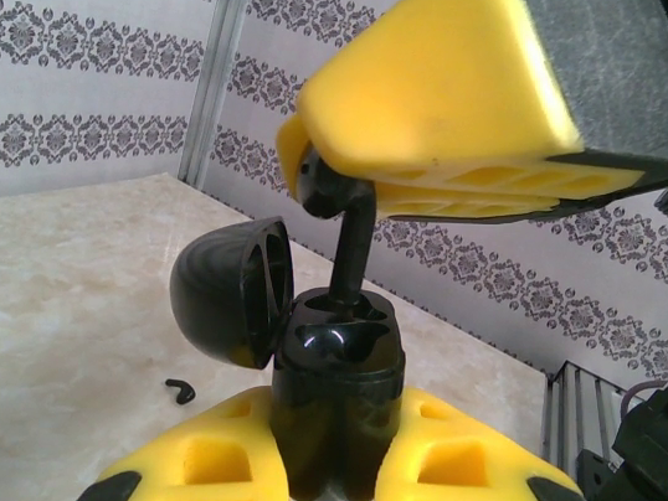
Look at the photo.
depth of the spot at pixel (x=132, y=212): 70.4 cm
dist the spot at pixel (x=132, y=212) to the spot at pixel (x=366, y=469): 70.3 cm
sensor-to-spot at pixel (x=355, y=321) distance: 8.5 cm
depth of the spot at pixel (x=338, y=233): 85.1 cm
